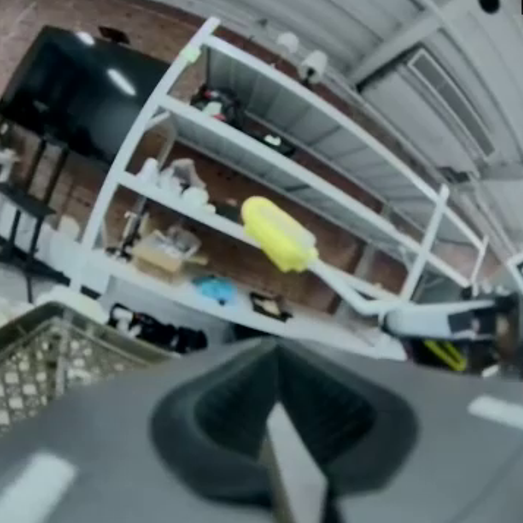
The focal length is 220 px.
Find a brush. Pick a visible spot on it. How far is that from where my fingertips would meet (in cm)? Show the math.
Where the fingertips would meet: pixel (290, 332), depth ≈ 11.0 cm
Brush: pixel (280, 235), depth ≈ 21.0 cm
Ahead = object depth − fingertip depth = 21.0 − 11.0 = 10.0 cm
Right of the fingertips ≈ -0.3 cm
Down from the fingertips ≈ -4.9 cm
Straight-line distance = √(ahead² + right² + down²) = √(10.0² + (-0.3)² + (-4.9)²) = 11.1 cm
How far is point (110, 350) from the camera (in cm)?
41.2
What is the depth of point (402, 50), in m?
1.187
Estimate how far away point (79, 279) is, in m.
0.849
